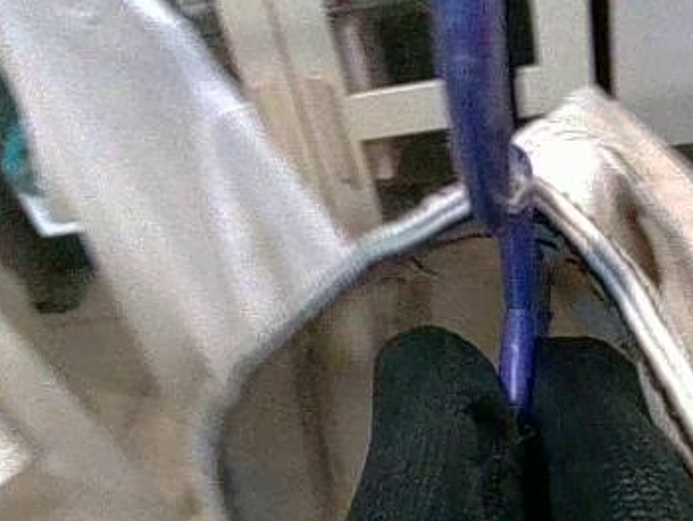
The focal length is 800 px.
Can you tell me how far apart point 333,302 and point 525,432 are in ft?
0.139

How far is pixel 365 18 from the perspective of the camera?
926 millimetres

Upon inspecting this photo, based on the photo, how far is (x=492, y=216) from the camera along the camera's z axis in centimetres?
7.7

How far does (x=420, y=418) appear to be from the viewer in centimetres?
7.1

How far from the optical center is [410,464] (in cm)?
6.5

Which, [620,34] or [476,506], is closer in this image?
[476,506]

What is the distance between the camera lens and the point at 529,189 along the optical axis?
7.9 cm

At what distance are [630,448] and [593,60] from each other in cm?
87.2

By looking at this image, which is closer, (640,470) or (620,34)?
(640,470)

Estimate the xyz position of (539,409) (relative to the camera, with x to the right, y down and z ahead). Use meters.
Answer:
(0.019, 0.015, 0.077)

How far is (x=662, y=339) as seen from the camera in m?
0.088

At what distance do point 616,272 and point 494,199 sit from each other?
0.084 ft

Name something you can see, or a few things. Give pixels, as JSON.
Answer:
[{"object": "purple hanger", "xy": [476, 64]}]

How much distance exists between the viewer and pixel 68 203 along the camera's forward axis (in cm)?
66.3

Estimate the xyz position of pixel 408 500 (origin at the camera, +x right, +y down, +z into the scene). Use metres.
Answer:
(0.005, 0.019, 0.062)

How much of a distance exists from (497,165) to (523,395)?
24 mm

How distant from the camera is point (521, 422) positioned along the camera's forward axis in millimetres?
78
